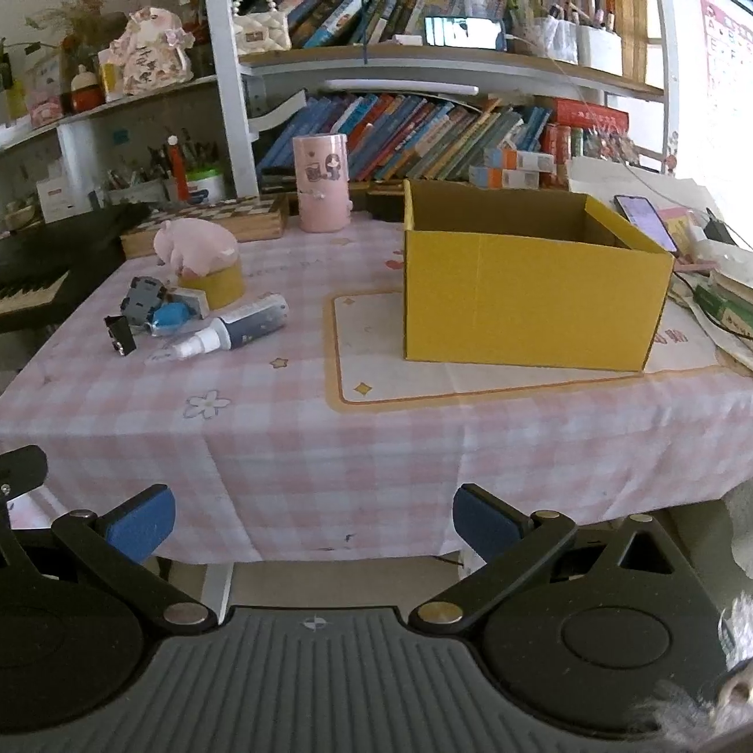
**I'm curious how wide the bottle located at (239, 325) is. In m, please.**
0.035 m

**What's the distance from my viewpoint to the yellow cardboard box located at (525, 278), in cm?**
29.8 cm

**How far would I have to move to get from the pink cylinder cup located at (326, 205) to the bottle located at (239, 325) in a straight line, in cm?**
35.3 cm

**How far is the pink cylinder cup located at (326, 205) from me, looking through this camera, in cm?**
65.3 cm

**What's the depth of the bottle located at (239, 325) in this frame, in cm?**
40.2 cm

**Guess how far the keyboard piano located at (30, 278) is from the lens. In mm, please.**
677 mm

